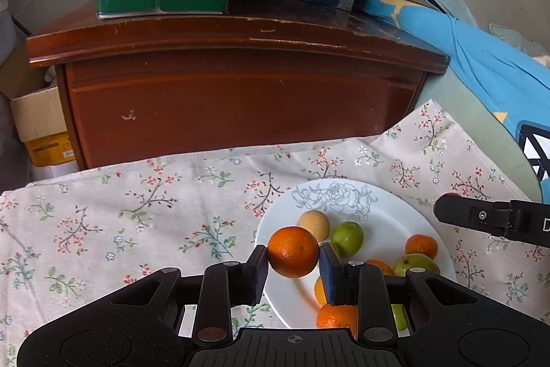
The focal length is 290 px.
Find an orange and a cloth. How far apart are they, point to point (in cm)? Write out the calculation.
Orange: at (291, 247), depth ~ 14.3 cm
Cloth: at (71, 238), depth ~ 20.4 cm
Gap across the image ~ 21.2 cm
Depth gap = 20.4 - 14.3 = 6.1 cm
Distance = sqrt(gap across the image**2 + depth gap**2) = sqrt(21.2**2 + 6.1**2) = 22.1 cm
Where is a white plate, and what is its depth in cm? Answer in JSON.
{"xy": [387, 219], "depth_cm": 30.6}
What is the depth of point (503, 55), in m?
0.261
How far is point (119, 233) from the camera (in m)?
0.225
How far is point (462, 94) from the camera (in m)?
0.331
